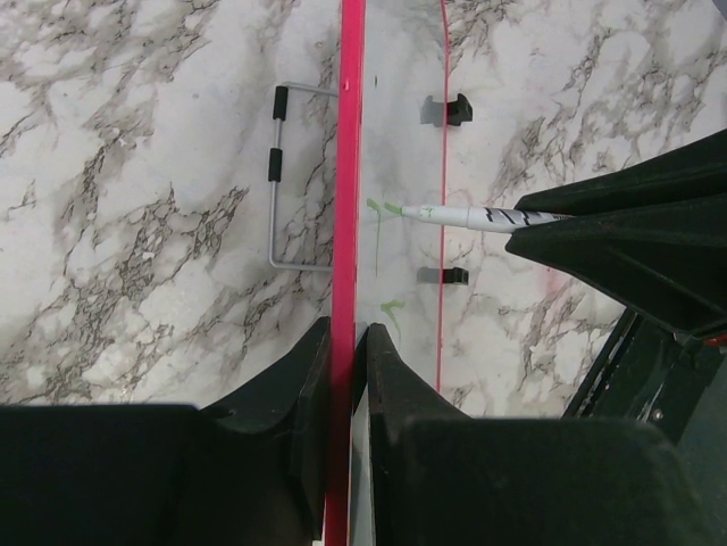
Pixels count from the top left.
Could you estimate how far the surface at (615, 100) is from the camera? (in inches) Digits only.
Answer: 19
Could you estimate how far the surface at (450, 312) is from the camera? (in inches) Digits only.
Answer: 16
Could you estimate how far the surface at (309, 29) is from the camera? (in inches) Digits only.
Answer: 15
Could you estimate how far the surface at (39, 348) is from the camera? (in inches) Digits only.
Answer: 12
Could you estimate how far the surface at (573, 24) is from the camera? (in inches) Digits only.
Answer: 18
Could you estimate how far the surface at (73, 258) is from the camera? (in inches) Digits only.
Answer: 13
